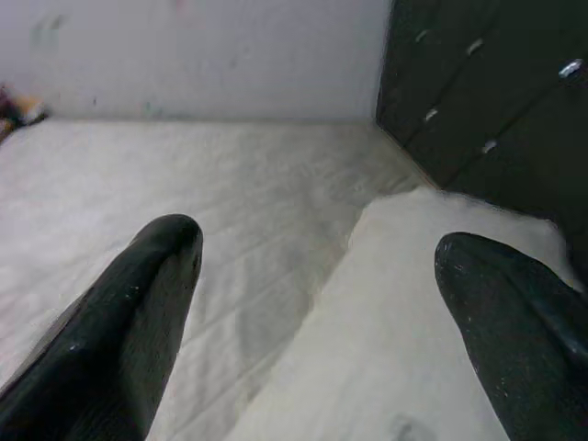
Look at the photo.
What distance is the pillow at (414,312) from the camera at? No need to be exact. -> 39 cm
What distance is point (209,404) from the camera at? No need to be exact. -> 45 cm
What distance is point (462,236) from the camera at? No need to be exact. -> 9 cm
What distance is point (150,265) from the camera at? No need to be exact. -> 7 cm
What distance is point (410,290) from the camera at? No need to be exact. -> 42 cm
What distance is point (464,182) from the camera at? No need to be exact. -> 84 cm
